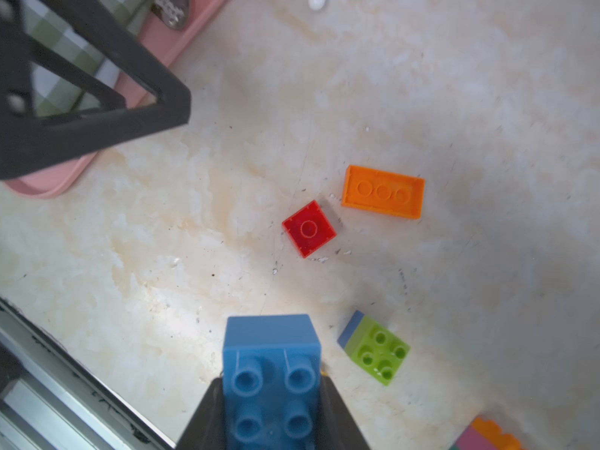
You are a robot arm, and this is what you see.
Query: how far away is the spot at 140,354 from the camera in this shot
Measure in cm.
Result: 19.6
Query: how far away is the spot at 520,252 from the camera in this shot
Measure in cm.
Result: 23.9
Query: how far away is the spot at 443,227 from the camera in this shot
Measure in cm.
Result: 23.4
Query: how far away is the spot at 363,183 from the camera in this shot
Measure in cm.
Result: 22.1
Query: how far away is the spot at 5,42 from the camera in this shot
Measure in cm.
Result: 5.9
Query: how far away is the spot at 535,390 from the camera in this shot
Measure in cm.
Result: 22.8
